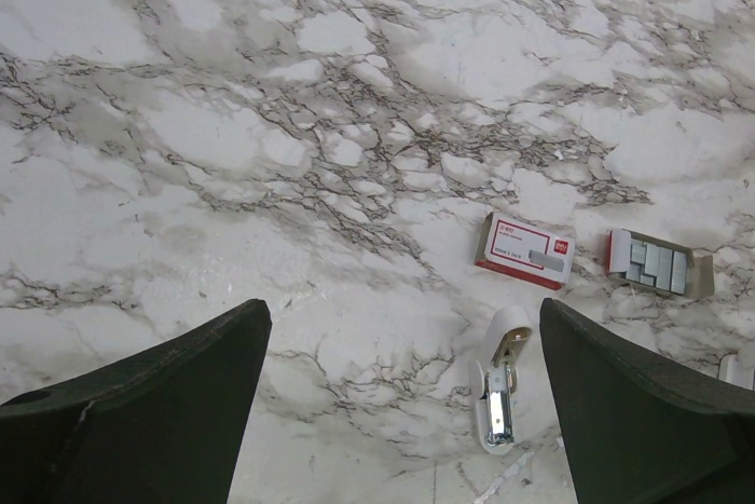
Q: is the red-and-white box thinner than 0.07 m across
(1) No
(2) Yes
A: 2
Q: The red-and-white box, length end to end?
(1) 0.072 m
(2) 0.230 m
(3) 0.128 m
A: 1
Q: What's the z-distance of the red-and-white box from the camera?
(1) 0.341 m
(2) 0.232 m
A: 1
